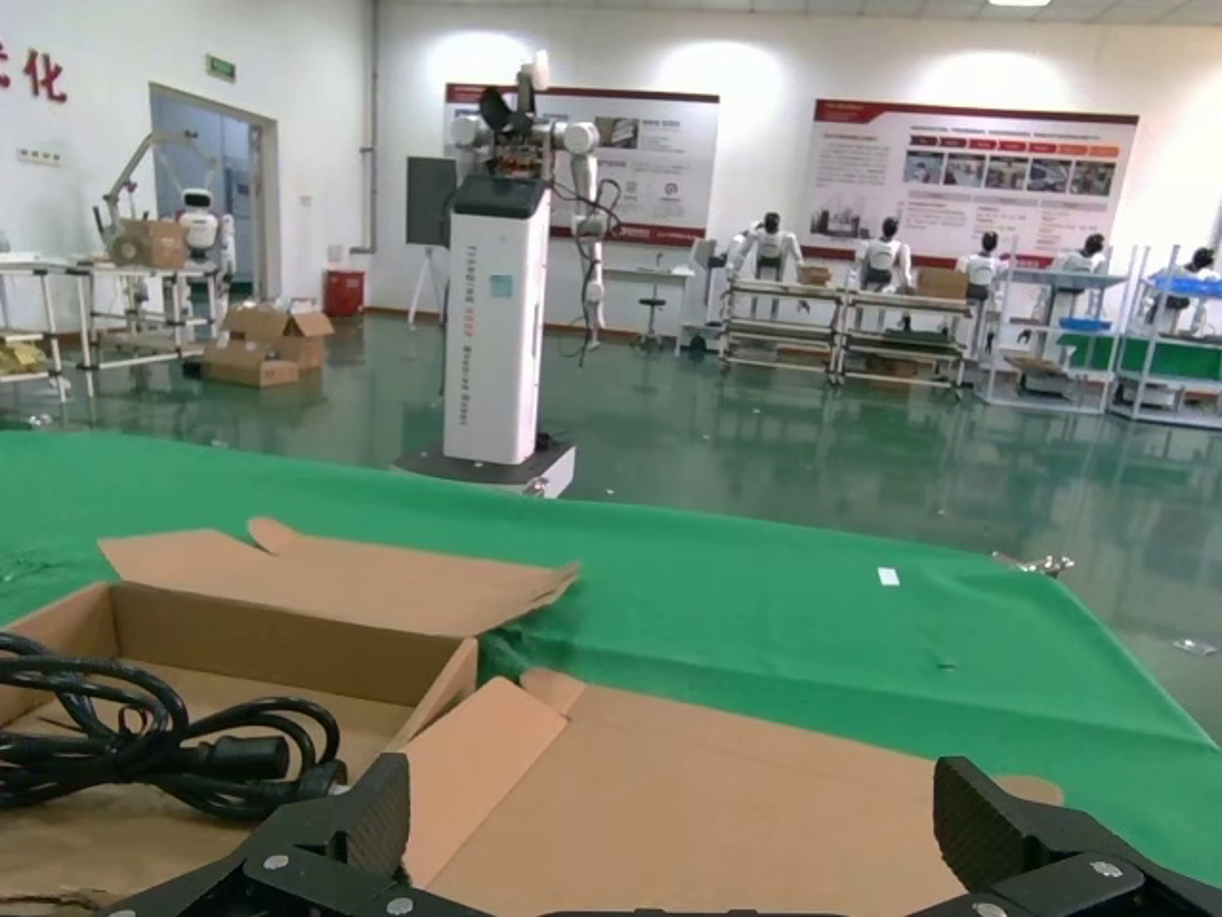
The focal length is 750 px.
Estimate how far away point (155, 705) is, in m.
0.370
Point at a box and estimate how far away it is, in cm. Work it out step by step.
Location: (936, 281)
Endpoints: (917, 279), (966, 286)
Span in pixels = √((966 − 917)² + (286 − 279)²) = 49 px
Real span ≈ 35.4 cm
Distance = focal length × real span ÷ span in pixels = 750 × 35.4 ÷ 49 = 541.8 cm
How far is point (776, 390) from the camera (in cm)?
536.1
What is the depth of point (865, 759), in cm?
42.8
